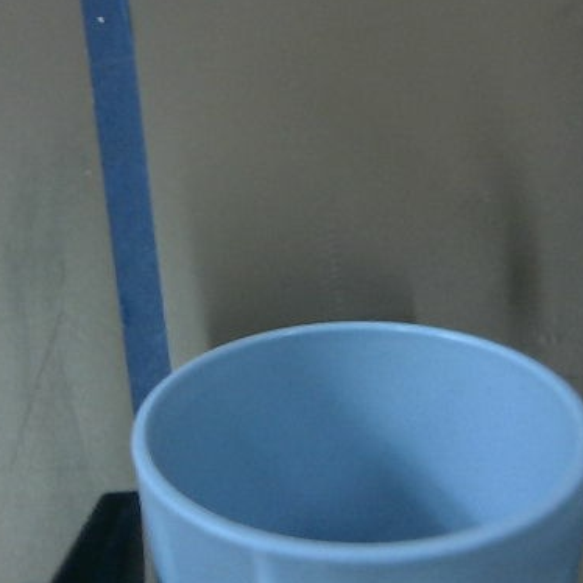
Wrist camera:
> In the direction the gripper is pointing, how far off is the cup @ column 332, row 466?
Only counting the approach direction, the cup @ column 332, row 466 is forward of the fingertip plane by 0.5 cm.
> For the cup @ column 332, row 466, what's the left/right correction for the gripper?
The left/right gap between the gripper fingers and the cup @ column 332, row 466 measures 0.6 cm left.
